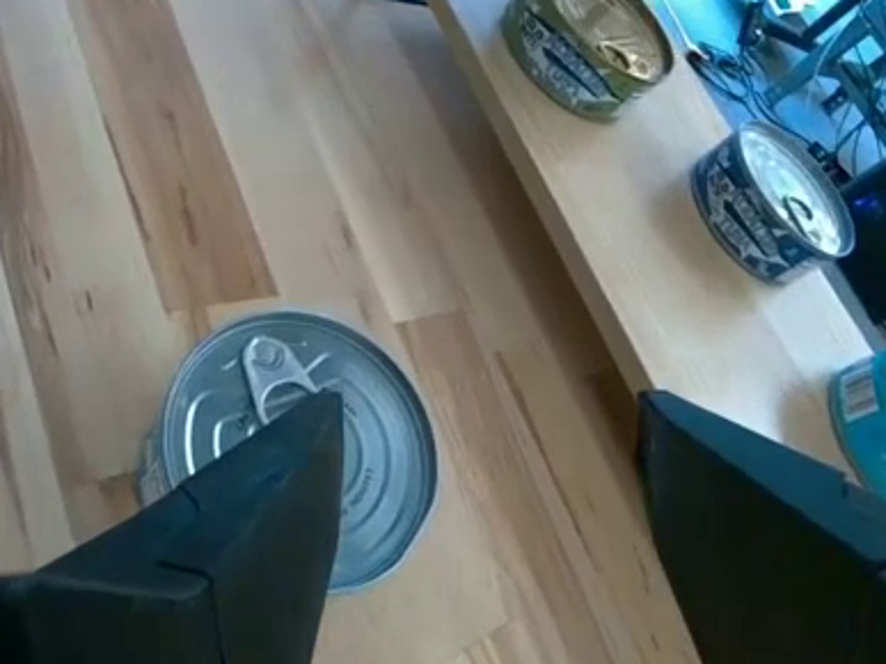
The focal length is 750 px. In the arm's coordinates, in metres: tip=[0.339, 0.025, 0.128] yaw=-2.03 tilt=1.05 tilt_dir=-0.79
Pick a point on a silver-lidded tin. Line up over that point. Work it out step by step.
Silver-lidded tin: at (388, 454)
Where the gripper would land: (223, 605)
Error right in the image ≈ 0.036 m
Error up in the image ≈ 0.044 m
Image right, in the arm's axes = (cos(yaw), sin(yaw)) = (cos(-2.03), sin(-2.03)) = (-0.443, -0.896)
Image up, in the arm's axes = (-sin(yaw), cos(yaw)) = (0.896, -0.443)
Move = error right × image right + error up × image up = 0.036 × (-0.443, -0.896) + 0.044 × (0.896, -0.443) = (0.023, -0.052) m
New position = tip + move = (0.339, 0.025) + (0.023, -0.052) = (0.362, -0.027) m
Length of the move = √(0.023² + (-0.052)²) = 0.057 m
Lined up already (within 0.02 m)? 0.057 ≥ 0.02, so no
